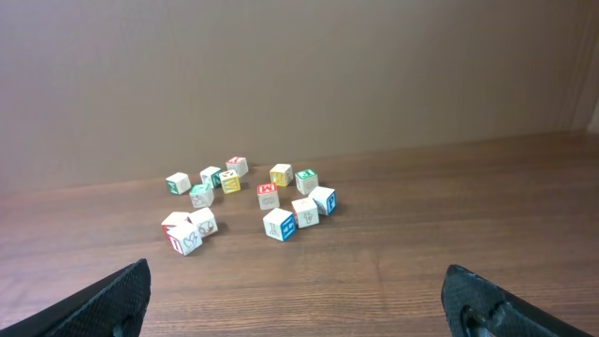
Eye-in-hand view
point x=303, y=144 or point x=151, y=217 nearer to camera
When point x=303, y=144 and point x=151, y=217 are compared by distance to the camera, the closer is point x=151, y=217.
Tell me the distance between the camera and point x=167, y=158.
Point x=167, y=158 lies at roughly 648 mm from the camera.
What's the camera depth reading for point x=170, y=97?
Point x=170, y=97 lies at roughly 591 mm from the camera.
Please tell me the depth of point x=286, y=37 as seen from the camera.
Point x=286, y=37 lies at roughly 539 mm from the camera.
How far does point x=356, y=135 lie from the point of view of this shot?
By my estimate, point x=356, y=135 is 616 mm from the camera.
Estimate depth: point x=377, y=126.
The distance between the lens and point x=377, y=126 is 606 mm.
